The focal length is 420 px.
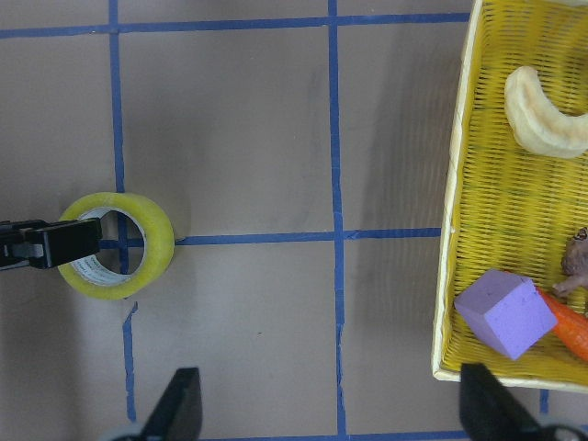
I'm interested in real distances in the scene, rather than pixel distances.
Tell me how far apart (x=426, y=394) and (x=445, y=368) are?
0.310 feet

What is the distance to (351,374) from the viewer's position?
1.612 feet

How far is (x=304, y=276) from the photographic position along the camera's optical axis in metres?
0.48

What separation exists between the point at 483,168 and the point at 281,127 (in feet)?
0.76

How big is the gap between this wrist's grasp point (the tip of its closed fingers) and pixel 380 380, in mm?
367

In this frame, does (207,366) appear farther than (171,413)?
Yes

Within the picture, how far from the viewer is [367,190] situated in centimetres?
48.0

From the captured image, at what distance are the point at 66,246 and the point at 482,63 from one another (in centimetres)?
45.4

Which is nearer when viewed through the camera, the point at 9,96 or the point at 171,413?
the point at 171,413

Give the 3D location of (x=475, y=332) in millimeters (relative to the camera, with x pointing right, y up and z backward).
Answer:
(191, -125, -461)

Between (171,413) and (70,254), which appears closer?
(171,413)

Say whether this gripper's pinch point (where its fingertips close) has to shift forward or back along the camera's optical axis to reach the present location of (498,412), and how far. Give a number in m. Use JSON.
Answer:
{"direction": "back", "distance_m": 0.041}

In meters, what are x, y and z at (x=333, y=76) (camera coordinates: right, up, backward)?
(0.037, 0.157, -0.473)

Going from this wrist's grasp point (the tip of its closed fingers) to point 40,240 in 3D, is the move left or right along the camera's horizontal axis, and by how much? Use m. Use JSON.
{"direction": "left", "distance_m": 0.213}

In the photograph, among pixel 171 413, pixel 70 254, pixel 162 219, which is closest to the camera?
pixel 171 413

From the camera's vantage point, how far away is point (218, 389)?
0.49 m

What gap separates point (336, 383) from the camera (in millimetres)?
492

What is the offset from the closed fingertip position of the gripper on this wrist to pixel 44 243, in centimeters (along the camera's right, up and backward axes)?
(-21.0, 4.0, -17.1)

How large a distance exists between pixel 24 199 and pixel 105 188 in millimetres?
93

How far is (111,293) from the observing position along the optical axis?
0.43 metres

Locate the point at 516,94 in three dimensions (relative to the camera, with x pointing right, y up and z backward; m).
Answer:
(0.224, 0.127, -0.437)

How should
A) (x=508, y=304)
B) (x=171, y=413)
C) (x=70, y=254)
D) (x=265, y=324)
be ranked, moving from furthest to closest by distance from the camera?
(x=265, y=324) > (x=508, y=304) > (x=70, y=254) > (x=171, y=413)

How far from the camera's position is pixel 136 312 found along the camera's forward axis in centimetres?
48.8

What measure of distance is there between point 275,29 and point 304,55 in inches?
1.69

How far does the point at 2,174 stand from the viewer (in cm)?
47.7

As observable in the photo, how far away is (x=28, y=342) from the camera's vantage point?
0.49 metres

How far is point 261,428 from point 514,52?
0.51 m
